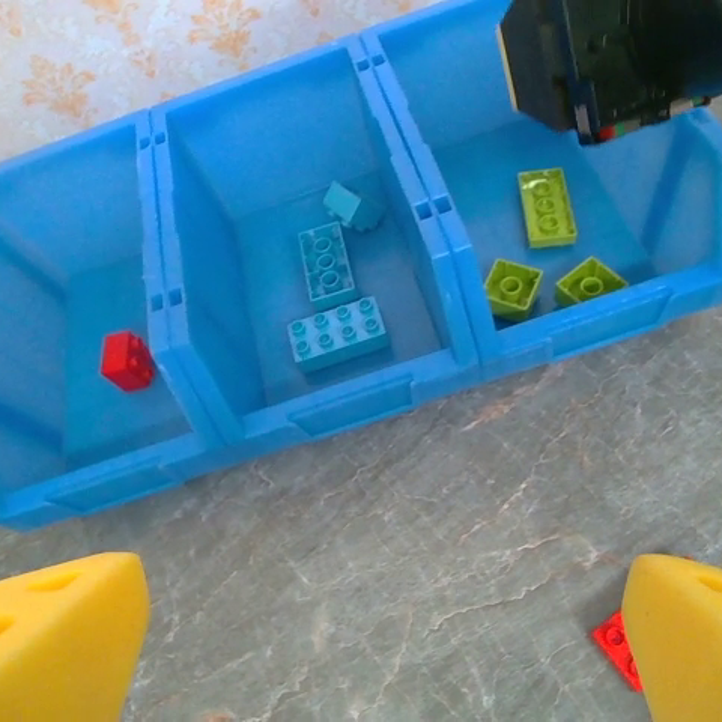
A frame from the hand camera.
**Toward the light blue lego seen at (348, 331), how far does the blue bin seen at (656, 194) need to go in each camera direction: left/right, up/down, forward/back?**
Left 192 millimeters, down 83 millimeters, forward 31 millimeters.

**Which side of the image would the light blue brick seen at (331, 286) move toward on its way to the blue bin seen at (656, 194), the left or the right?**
Right.

